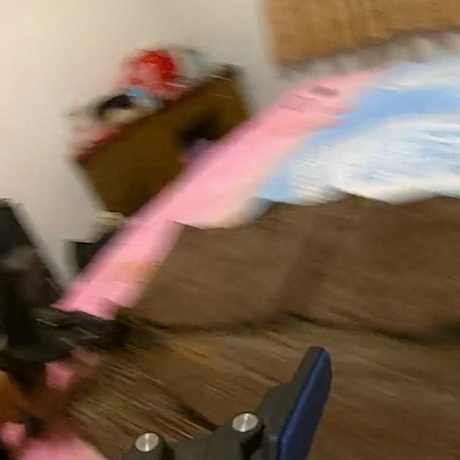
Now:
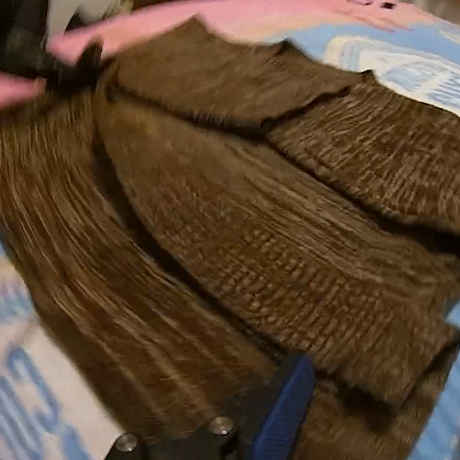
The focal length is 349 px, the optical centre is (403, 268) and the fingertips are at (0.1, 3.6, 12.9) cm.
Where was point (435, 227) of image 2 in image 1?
[459, 323]
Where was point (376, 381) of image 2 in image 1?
out of view
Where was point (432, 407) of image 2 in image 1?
out of view
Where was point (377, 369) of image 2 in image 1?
out of view
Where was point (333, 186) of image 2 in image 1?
[368, 332]
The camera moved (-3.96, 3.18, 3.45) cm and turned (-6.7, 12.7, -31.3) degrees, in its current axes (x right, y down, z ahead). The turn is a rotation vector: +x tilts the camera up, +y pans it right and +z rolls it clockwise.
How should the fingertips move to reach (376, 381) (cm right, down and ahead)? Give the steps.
Match in image 1: out of view, so can't triangulate
Depth by eye ≈ 12.4 cm
Right of the camera ≈ -1.0 cm
Down from the camera ≈ 4.2 cm
Offset = (right, down, depth) - fingertips = (-1.0, 4.2, 12.4) - (0.1, 3.6, 12.9) = (-1.1, 0.6, -0.5) cm
Would closing now pinch that exact spot? yes
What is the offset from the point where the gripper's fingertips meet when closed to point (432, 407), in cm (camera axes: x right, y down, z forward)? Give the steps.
Match in image 1: out of view, so can't triangulate
Depth by eye ≈ 13.0 cm
Right of the camera ≈ 1.1 cm
Down from the camera ≈ 5.5 cm
Offset = (right, down, depth) - fingertips = (1.1, 5.5, 13.0) - (0.1, 3.6, 12.9) = (1.0, 1.9, 0.1) cm
Would closing now pinch that exact spot? no
